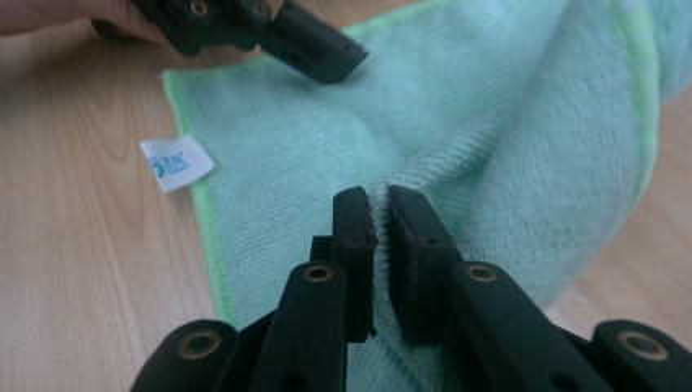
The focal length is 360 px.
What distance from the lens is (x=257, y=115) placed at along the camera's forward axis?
0.17 metres

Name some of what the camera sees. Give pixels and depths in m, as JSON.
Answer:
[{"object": "white label", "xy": [177, 164], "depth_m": 0.155}]

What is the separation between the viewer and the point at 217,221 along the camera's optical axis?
14.7 cm

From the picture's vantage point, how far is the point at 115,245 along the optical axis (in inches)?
5.94

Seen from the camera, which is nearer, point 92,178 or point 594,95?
point 594,95

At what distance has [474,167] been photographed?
112mm

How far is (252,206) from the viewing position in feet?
0.47

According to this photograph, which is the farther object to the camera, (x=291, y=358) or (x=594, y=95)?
(x=594, y=95)

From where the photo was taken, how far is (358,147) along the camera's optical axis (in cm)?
14.6

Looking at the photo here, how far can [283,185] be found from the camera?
0.14m

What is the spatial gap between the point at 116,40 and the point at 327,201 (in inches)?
6.99

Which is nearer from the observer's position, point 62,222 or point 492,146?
point 492,146

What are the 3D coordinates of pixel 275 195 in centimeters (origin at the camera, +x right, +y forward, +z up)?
(-2.8, 14.1, 0.0)

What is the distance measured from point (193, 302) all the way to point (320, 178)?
68 millimetres

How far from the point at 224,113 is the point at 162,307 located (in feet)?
0.30

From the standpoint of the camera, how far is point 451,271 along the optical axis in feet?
0.23

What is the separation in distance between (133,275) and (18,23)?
0.13 meters

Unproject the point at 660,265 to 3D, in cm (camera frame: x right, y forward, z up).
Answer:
(10.2, 11.4, -2.3)
